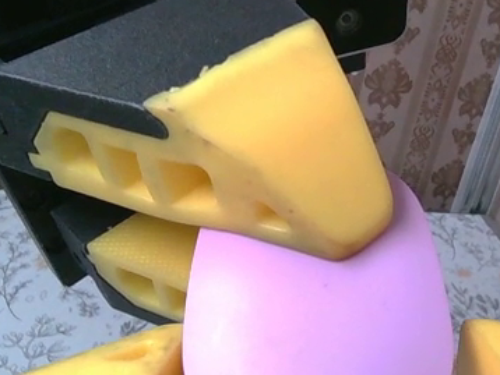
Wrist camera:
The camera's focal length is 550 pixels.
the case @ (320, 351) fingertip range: 19 millimeters
